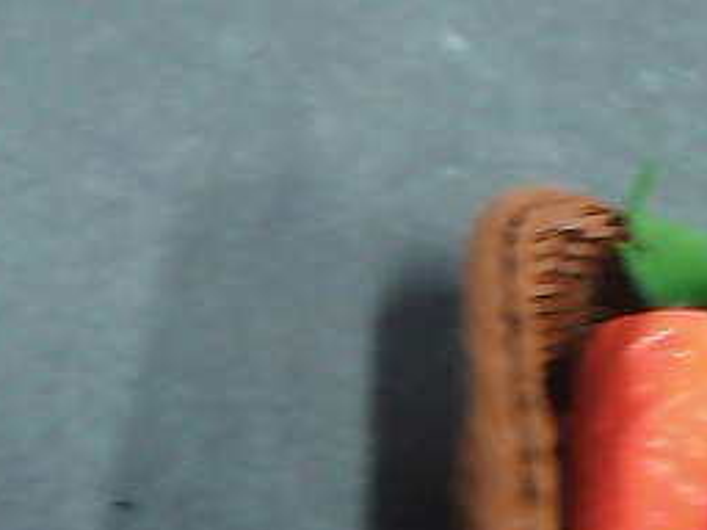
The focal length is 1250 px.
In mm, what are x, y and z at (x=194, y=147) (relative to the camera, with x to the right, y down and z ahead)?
(-48, -35, 376)

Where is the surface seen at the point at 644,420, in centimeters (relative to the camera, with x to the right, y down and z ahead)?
(6.4, 3.4, 27.5)

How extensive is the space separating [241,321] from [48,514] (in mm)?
85

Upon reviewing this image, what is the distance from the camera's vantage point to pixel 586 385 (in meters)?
0.293

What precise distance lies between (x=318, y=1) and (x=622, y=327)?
225 mm

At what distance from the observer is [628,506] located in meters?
0.265

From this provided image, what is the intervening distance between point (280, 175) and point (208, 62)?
53 mm

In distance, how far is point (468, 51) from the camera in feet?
1.631

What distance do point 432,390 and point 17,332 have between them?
114 mm

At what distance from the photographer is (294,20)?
0.454 meters

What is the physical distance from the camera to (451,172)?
429 millimetres

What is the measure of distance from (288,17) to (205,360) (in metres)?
0.178

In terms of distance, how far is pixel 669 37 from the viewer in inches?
23.44

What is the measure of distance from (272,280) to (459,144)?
0.398 ft

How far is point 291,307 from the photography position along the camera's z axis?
34.5cm

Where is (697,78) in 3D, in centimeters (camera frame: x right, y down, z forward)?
(15.7, -8.5, 57.5)

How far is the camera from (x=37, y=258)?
1.038 ft

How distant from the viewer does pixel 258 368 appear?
0.323m
